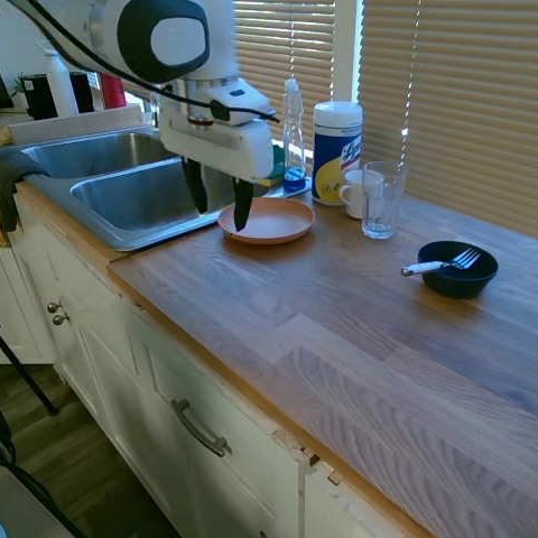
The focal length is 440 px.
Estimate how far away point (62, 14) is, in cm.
45.6
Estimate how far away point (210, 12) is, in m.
0.49
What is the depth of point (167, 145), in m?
0.65
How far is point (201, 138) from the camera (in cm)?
59.5
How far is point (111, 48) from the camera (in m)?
0.43
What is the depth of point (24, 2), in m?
0.44
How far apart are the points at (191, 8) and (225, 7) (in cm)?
6.3
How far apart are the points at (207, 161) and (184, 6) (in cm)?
20.1
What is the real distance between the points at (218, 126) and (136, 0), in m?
0.16
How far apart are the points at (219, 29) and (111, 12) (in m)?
0.12
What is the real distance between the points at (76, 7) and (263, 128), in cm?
22.7
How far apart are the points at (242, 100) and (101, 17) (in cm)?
16.7
